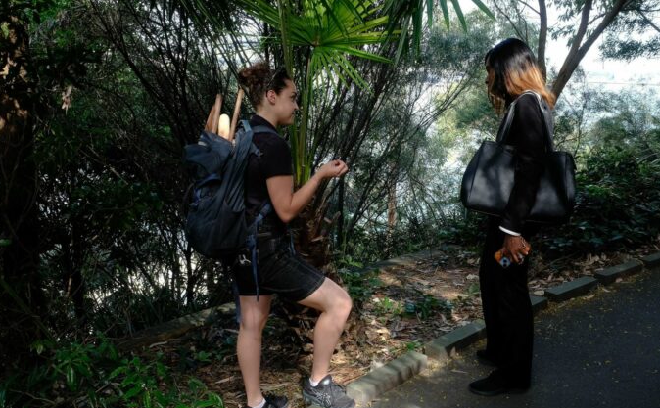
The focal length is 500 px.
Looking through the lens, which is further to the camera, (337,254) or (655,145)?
(655,145)

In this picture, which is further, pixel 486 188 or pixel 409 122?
pixel 409 122

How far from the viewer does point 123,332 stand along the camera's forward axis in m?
4.08

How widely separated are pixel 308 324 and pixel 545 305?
1988mm

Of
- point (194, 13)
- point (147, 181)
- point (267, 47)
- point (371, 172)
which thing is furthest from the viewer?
point (371, 172)

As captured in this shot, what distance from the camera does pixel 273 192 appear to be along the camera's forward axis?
2.08 m

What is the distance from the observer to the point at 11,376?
2.14m

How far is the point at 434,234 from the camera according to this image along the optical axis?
766 cm

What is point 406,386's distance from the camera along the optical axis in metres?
2.78

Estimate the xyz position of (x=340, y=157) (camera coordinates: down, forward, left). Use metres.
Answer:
(-0.44, 4.66, -0.10)

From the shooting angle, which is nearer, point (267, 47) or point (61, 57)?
point (61, 57)

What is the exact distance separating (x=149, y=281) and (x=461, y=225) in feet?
11.0

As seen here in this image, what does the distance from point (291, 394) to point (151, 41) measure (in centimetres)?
312

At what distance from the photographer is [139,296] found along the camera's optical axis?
14.7 feet

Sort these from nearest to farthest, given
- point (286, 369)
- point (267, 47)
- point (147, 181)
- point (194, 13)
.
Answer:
1. point (194, 13)
2. point (286, 369)
3. point (267, 47)
4. point (147, 181)

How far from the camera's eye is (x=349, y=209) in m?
9.48

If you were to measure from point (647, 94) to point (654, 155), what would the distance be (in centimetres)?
1383

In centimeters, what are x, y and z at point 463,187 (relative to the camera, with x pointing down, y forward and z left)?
(-8, 253, -68)

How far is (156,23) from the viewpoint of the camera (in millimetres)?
4400

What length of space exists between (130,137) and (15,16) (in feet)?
7.64

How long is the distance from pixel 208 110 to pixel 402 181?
620 cm

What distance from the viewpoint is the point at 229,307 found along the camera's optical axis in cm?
368

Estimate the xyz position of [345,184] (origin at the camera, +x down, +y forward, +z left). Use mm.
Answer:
(-300, 7672, -234)
